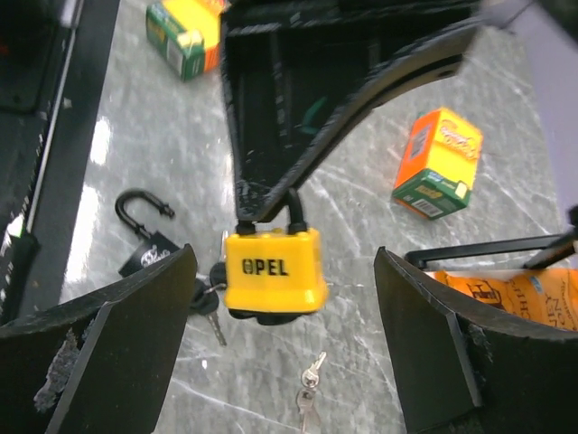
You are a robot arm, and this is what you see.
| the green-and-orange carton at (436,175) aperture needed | 9.4 centimetres |
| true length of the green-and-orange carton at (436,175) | 14.1 centimetres |
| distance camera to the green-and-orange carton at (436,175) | 42.8 centimetres |
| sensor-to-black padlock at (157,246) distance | 33.6 centimetres |
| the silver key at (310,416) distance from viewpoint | 36.6 centimetres |
